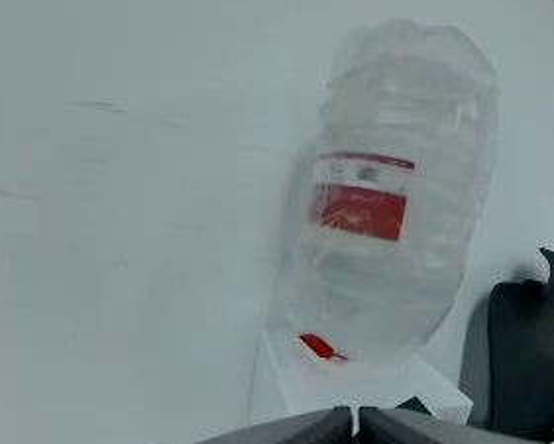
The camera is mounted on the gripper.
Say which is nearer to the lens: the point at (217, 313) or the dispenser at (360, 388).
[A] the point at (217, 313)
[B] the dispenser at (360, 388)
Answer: [B] the dispenser at (360, 388)
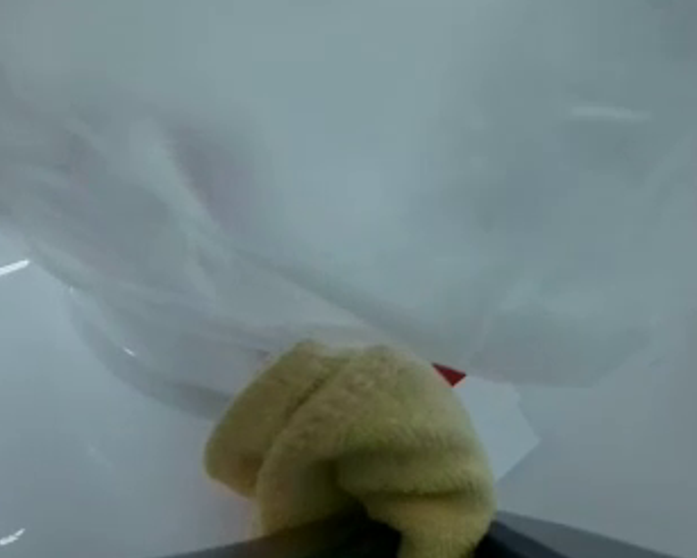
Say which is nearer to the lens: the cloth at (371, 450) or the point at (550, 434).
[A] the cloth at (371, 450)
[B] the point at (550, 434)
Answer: [A] the cloth at (371, 450)
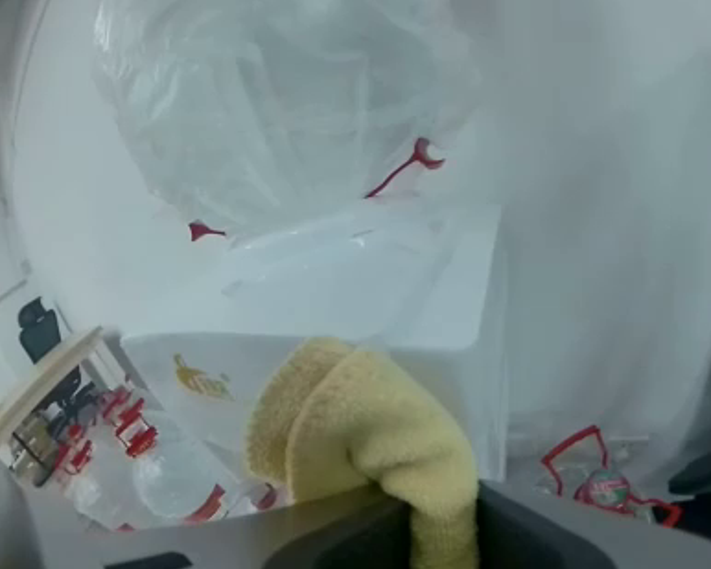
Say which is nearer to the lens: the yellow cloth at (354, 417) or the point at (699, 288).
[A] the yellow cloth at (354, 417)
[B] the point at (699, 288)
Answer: [A] the yellow cloth at (354, 417)
